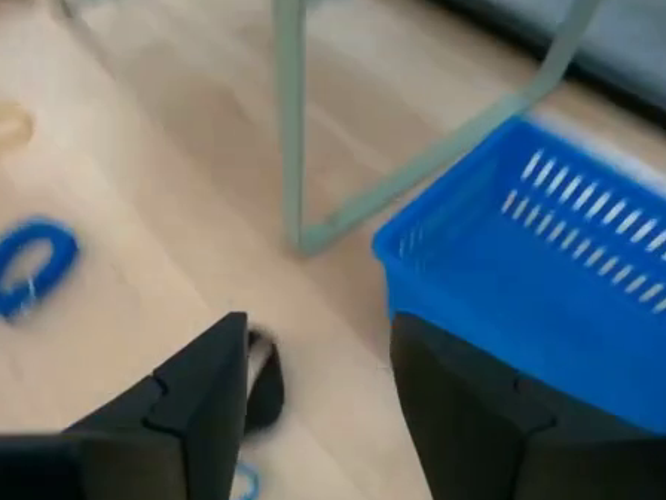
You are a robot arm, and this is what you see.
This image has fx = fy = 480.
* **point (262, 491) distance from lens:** 0.196 m.
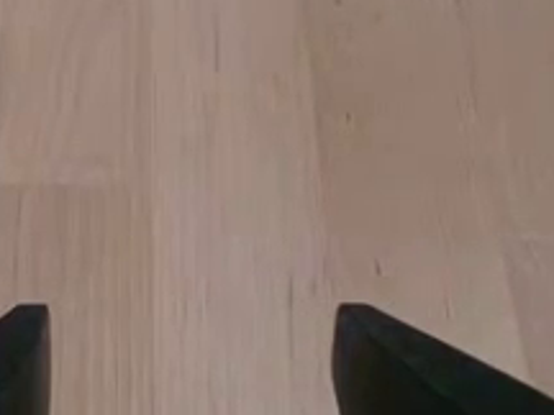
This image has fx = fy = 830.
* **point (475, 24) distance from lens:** 0.269 m.
